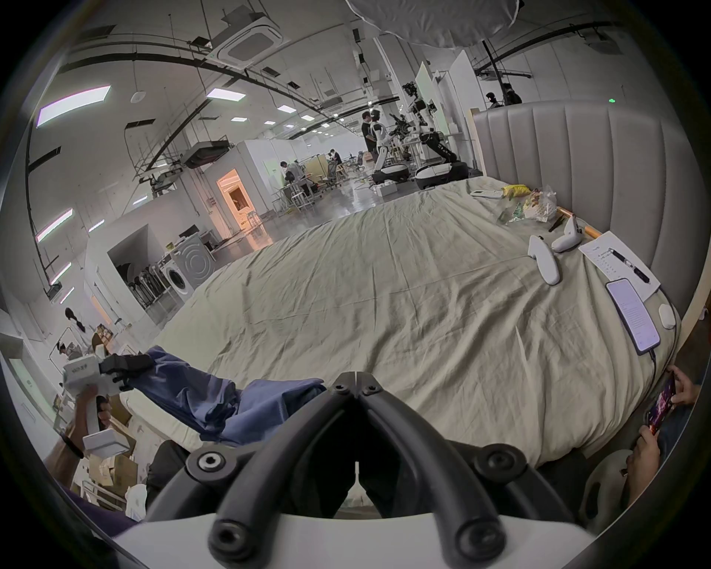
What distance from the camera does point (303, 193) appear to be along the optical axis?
5.134 m

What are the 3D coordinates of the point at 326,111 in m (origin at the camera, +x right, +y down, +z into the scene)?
(-1.008, -6.029, 5.648)

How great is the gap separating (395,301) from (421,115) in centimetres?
261.4

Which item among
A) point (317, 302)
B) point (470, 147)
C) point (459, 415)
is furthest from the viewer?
point (470, 147)

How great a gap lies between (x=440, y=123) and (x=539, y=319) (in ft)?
12.118

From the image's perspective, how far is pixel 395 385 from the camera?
276mm

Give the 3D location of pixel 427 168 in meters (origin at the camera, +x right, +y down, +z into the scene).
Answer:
(0.936, -1.509, 2.361)

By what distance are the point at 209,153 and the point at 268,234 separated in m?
4.253

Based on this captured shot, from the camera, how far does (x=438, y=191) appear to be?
0.918 m

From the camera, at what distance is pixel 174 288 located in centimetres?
235.1

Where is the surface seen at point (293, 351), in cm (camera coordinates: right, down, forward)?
(-12.8, 13.6, 40.3)

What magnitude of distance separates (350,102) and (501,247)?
309.32 inches

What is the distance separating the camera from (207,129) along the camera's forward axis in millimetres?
4636

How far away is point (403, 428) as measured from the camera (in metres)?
0.062

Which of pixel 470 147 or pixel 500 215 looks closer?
pixel 500 215

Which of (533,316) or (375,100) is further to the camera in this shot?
(375,100)

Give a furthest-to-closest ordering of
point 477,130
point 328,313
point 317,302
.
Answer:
point 477,130
point 317,302
point 328,313

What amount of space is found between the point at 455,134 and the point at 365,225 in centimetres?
327.8

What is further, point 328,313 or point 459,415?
point 328,313

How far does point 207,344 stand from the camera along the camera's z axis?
54.5 cm

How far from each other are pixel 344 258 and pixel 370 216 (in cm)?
37.5

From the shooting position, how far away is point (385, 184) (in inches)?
129.54

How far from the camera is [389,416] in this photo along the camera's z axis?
70 millimetres
